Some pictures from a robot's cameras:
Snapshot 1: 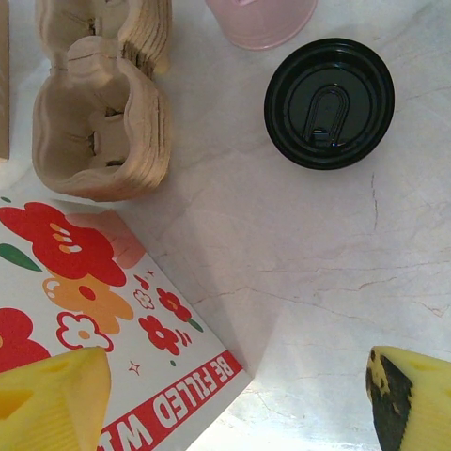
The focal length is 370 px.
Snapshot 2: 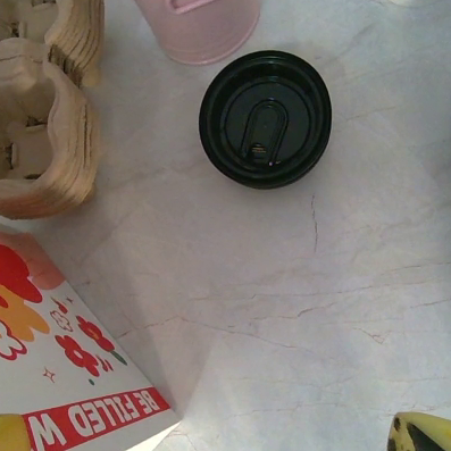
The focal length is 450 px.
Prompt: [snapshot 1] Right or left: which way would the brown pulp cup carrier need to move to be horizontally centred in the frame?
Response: Right

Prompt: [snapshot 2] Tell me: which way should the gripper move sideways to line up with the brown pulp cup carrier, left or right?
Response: Left

